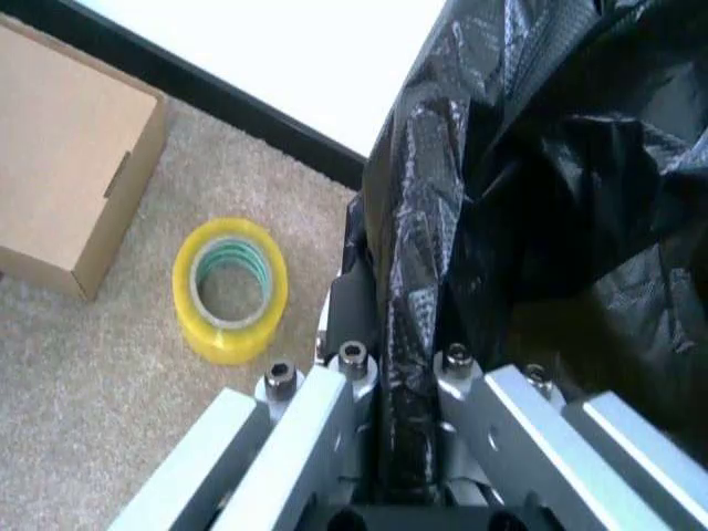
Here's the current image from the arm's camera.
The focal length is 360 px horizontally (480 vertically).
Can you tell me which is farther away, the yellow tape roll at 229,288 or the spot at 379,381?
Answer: The yellow tape roll at 229,288
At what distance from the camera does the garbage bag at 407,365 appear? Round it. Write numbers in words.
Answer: Nine centimetres
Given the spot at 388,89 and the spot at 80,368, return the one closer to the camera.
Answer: The spot at 80,368
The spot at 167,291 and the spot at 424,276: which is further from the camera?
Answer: The spot at 167,291
